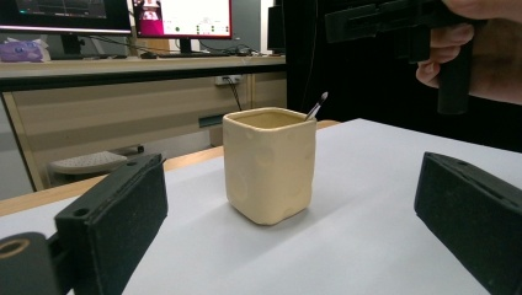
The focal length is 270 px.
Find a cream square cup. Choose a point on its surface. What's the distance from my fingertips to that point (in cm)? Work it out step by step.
Where the fingertips would meet: pixel (284, 165), depth: about 11.4 cm
Cream square cup: pixel (269, 134), depth: about 24.1 cm
Ahead = object depth - fingertip depth = 24.1 - 11.4 = 12.7 cm
Right of the fingertips: about -0.3 cm
Down from the fingertips: about -1.9 cm
Straight-line distance = sqrt(ahead^2 + right^2 + down^2) = sqrt(12.7^2 + (-0.3)^2 + (-1.9)^2) = 12.8 cm
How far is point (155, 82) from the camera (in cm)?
133.8
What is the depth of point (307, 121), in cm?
28.1
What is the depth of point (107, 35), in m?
1.475
